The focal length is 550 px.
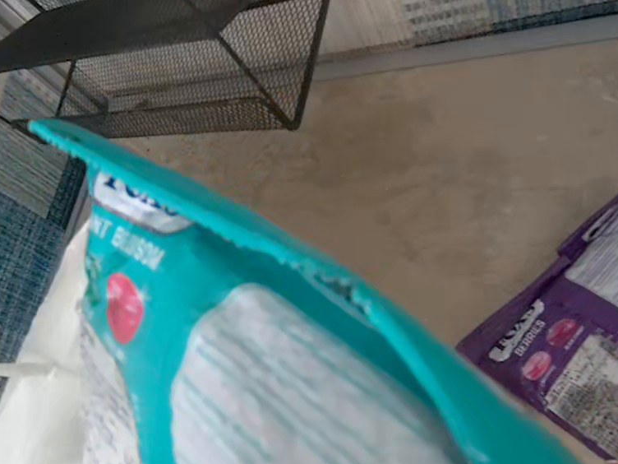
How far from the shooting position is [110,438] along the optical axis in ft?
0.419

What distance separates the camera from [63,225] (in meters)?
0.728

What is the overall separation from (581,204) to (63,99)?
51.1 cm

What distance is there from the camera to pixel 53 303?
0.653 ft

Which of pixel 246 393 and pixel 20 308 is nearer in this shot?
pixel 246 393

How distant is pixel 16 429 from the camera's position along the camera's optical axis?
0.192m

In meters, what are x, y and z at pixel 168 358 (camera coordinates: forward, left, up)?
(0.106, 0.028, -0.024)

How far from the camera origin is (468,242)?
0.418 m

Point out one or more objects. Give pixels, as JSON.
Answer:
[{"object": "teal snack packet", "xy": [292, 430]}]

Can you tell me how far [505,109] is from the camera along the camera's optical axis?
45.1 cm

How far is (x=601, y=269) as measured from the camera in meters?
0.345

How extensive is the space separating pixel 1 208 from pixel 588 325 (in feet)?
2.053

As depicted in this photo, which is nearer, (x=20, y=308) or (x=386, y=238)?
(x=386, y=238)

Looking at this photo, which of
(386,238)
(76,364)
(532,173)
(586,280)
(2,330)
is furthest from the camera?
(2,330)

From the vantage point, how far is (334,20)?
0.541m

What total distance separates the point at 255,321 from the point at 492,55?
44.0 centimetres

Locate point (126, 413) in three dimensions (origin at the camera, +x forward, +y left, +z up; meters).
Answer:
(0.121, 0.043, -0.039)
